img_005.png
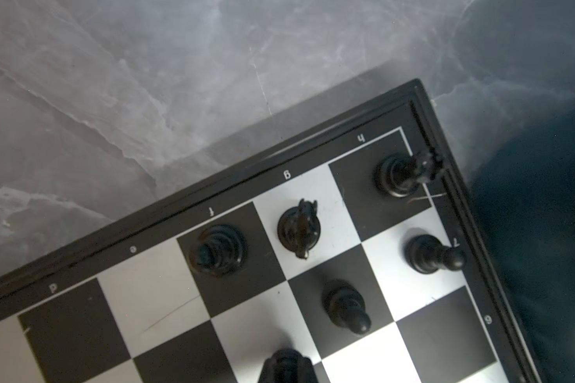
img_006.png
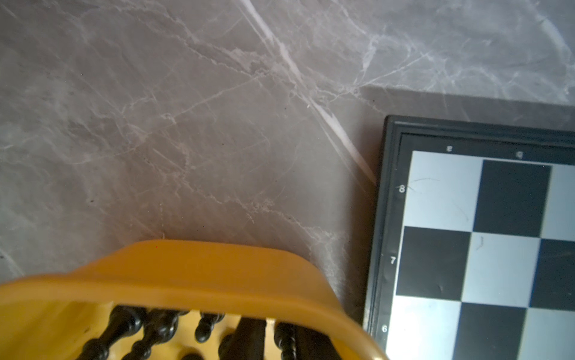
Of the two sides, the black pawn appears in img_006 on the left.
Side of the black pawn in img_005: right.
